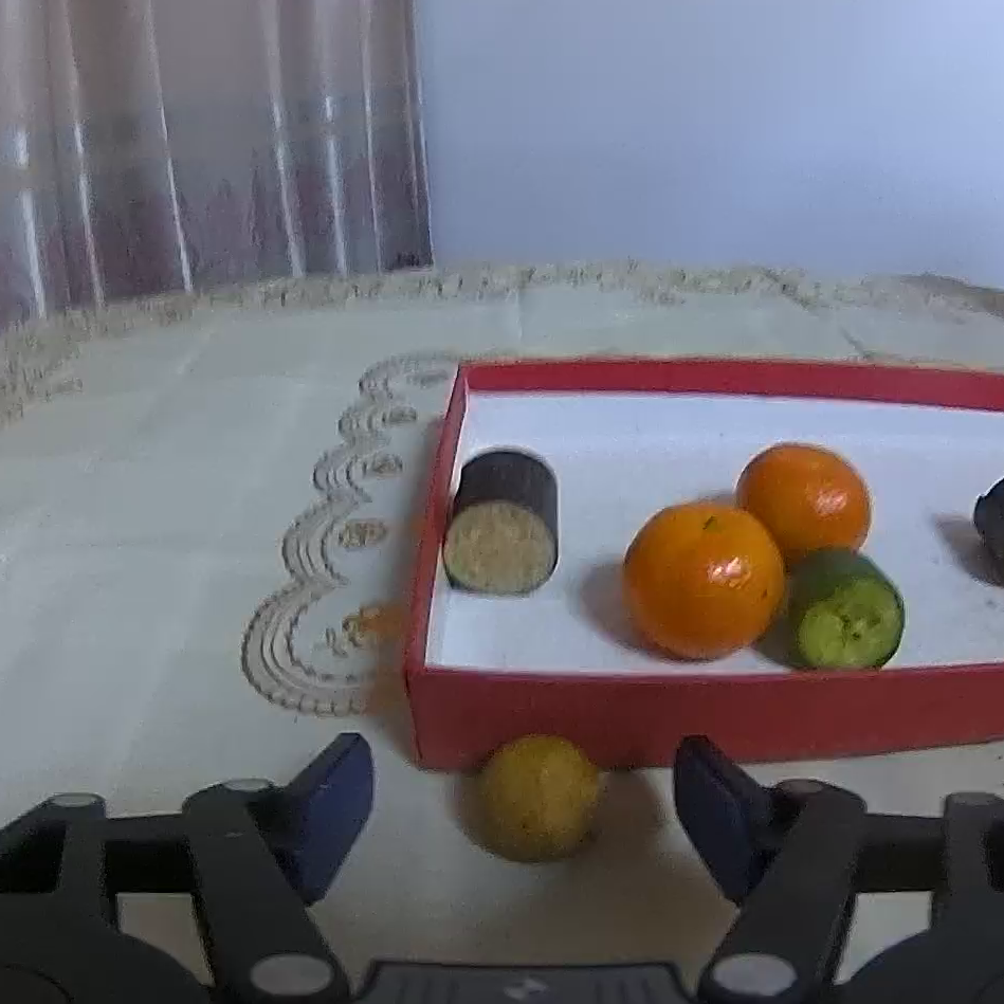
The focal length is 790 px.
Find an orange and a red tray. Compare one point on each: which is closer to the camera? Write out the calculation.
Orange: at (701, 571), depth ≈ 19.5 cm
Red tray: at (683, 438), depth ≈ 32.2 cm
Depths: 19.5 < 32.2
Closer to the camera: orange
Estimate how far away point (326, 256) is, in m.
1.15
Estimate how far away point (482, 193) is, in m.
1.20
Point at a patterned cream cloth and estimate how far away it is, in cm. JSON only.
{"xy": [113, 552], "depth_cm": 26.5}
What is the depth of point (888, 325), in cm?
49.8
